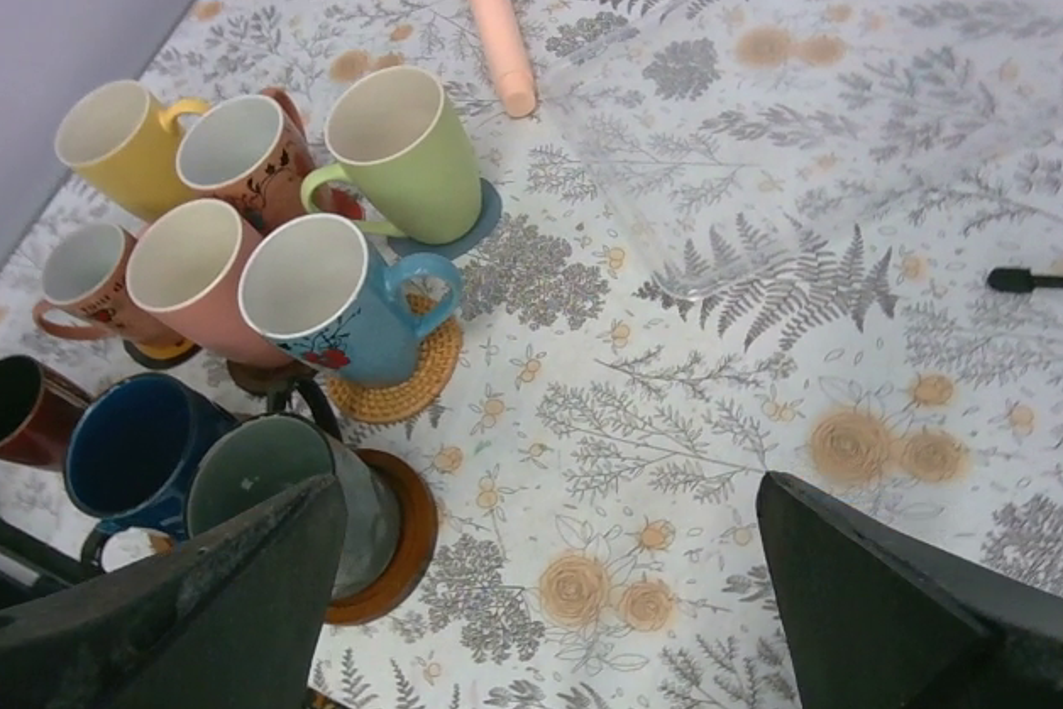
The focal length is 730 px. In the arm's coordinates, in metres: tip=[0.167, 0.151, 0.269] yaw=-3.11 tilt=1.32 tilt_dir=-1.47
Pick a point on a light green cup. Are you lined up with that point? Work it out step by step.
Light green cup: pixel (429, 173)
Spot straight below the gripper: (693, 646)
Offset right in the image ~ -0.131 m
Offset up in the image ~ 0.278 m
Image right, in the arm's axes = (cos(yaw), sin(yaw)) = (cos(-3.11), sin(-3.11)) = (-1.000, -0.032)
Image up, in the arm's axes = (-sin(yaw), cos(yaw)) = (0.032, -1.000)
Move = offset right * image right + offset up * image up = -0.131 * (-1.000, -0.032) + 0.278 * (0.032, -1.000) = (0.140, -0.274) m
Goal = tip + move = (0.167, 0.151) + (0.140, -0.274) = (0.307, -0.123) m
Length of the move = sqrt(0.140**2 + (-0.274)**2) = 0.308 m
Lined up (within 0.02 m)? 0.308 >= 0.02, so no
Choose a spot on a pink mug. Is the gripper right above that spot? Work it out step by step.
Pink mug: pixel (200, 241)
Spot straight below the gripper: (693, 646)
Offset right in the image ~ -0.289 m
Offset up in the image ~ 0.254 m
Image right, in the arm's axes = (cos(yaw), sin(yaw)) = (cos(-3.11), sin(-3.11)) = (-1.000, -0.032)
Image up, in the arm's axes = (-sin(yaw), cos(yaw)) = (0.032, -1.000)
Move = offset right * image right + offset up * image up = -0.289 * (-1.000, -0.032) + 0.254 * (0.032, -1.000) = (0.297, -0.245) m
Goal = tip + move = (0.167, 0.151) + (0.297, -0.245) = (0.464, -0.094) m
Length of the move = sqrt(0.297**2 + (-0.245)**2) = 0.385 m
Lined up (within 0.02 m)? 0.385 >= 0.02, so no
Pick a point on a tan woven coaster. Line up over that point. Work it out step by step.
Tan woven coaster: pixel (380, 406)
Spot straight below the gripper: (693, 646)
Offset right in the image ~ -0.192 m
Offset up in the image ~ 0.158 m
Image right, in the arm's axes = (cos(yaw), sin(yaw)) = (cos(-3.11), sin(-3.11)) = (-1.000, -0.032)
Image up, in the arm's axes = (-sin(yaw), cos(yaw)) = (0.032, -1.000)
Move = offset right * image right + offset up * image up = -0.192 * (-1.000, -0.032) + 0.158 * (0.032, -1.000) = (0.197, -0.152) m
Goal = tip + move = (0.167, 0.151) + (0.197, -0.152) = (0.364, -0.001) m
Length of the move = sqrt(0.197**2 + (-0.152)**2) = 0.249 m
Already lined up (within 0.02 m)? 0.249 >= 0.02, so no
